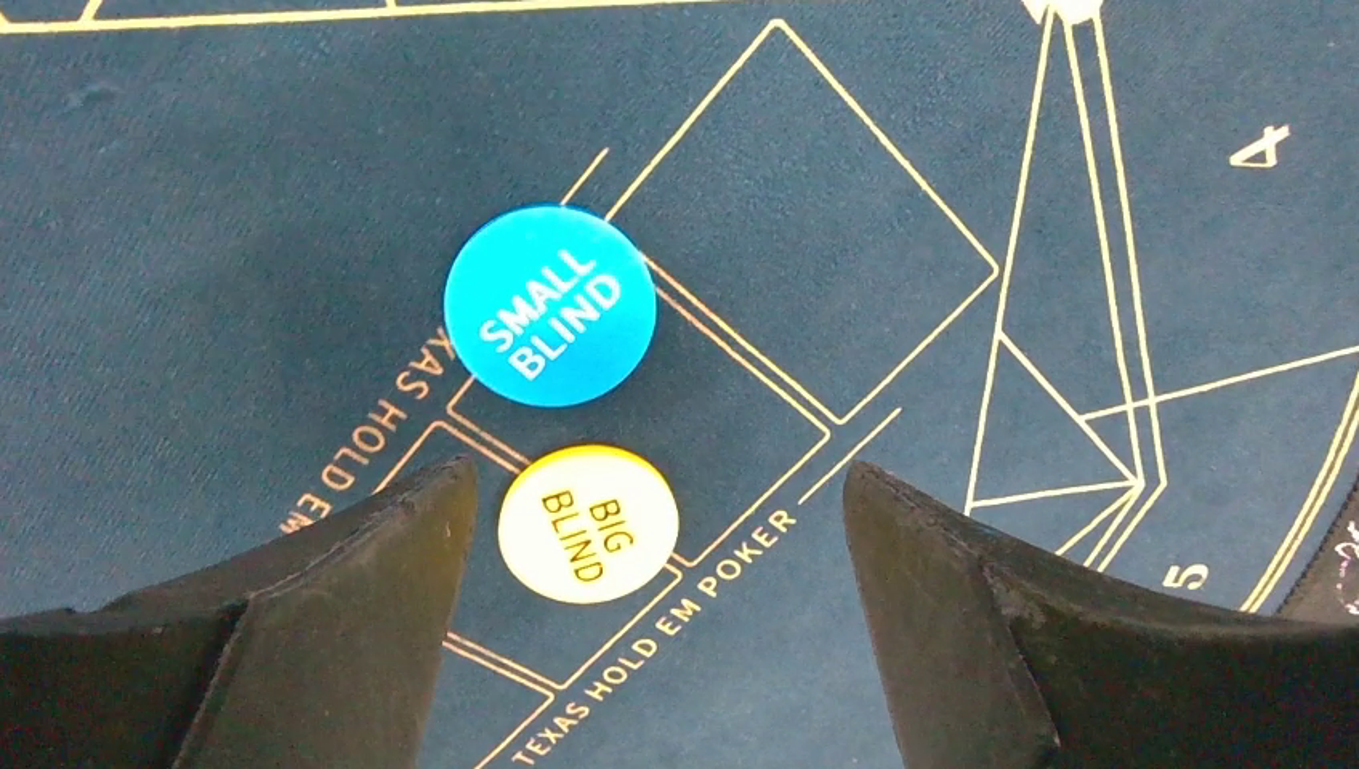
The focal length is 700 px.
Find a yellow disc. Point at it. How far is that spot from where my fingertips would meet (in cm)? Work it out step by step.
Where the fingertips would meet: at (655, 473), depth ≈ 14.9 cm
Yellow disc: at (588, 524), depth ≈ 19.4 cm
Ahead = object depth - fingertip depth = 19.4 - 14.9 = 4.5 cm
Right of the fingertips ≈ -1.9 cm
Down from the fingertips ≈ 2.0 cm
Straight-line distance = √(ahead² + right² + down²) = √(4.5² + (-1.9)² + 2.0²) = 5.3 cm
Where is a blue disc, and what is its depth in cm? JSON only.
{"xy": [550, 305], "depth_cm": 16.6}
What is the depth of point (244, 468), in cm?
17.8
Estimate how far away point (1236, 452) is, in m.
0.224
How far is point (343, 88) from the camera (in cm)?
14.4
